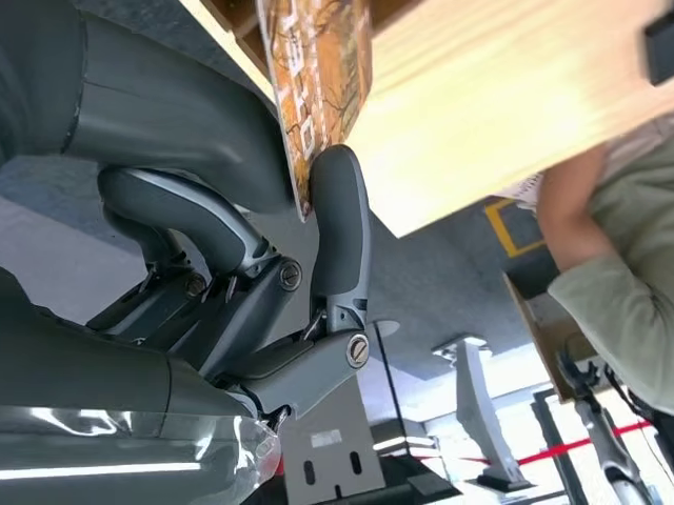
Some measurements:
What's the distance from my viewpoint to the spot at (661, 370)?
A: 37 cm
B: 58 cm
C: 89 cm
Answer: B
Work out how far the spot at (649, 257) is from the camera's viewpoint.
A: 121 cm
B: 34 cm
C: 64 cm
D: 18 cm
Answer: C
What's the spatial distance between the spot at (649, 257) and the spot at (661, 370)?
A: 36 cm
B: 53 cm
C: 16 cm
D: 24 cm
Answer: C
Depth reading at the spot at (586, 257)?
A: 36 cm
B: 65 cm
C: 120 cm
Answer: B
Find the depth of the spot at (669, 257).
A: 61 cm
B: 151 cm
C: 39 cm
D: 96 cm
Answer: A
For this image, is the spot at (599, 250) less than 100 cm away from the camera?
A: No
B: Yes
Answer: B
